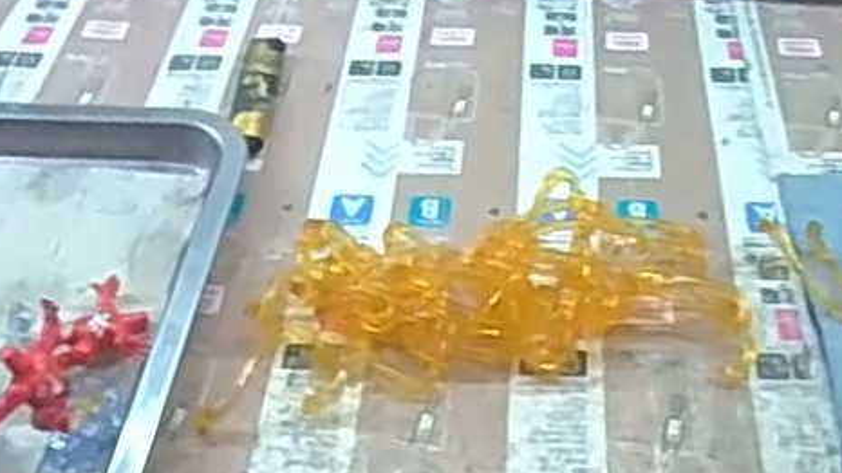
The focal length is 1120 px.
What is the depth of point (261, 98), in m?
0.553
